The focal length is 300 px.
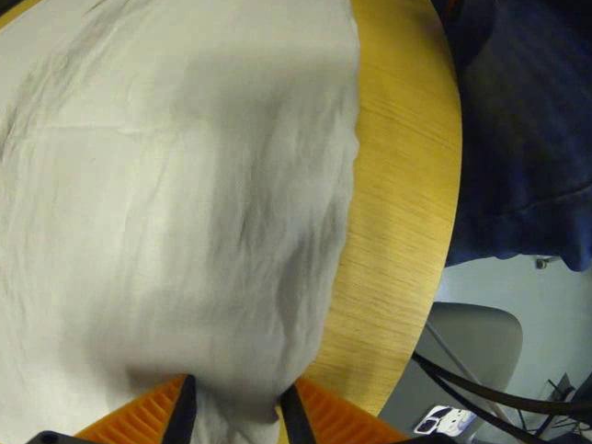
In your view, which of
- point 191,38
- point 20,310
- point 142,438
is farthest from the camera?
point 191,38

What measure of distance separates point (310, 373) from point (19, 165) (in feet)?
0.660

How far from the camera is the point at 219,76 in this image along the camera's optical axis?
0.133 m

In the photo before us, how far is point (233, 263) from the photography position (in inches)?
4.83

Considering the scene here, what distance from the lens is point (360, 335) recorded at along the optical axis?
12.9cm

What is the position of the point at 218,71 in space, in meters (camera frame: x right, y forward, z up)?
(-0.036, 0.133, 0.092)

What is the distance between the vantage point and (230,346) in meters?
0.117

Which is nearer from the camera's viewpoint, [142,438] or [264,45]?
[142,438]

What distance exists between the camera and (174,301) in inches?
4.56

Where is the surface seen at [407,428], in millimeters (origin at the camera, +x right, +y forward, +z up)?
(223, 368, -392)

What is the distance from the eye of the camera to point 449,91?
0.527 ft

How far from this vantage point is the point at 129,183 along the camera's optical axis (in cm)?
11.9

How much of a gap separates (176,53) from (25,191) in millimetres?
120

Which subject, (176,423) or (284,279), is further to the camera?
(284,279)

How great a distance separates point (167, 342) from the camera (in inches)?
4.47

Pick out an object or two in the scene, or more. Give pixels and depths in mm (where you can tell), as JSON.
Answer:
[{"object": "wooden table", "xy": [399, 199], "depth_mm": 140}, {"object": "grey chair", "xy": [472, 336]}]

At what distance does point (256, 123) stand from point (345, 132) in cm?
4.3

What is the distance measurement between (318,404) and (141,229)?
0.381 feet
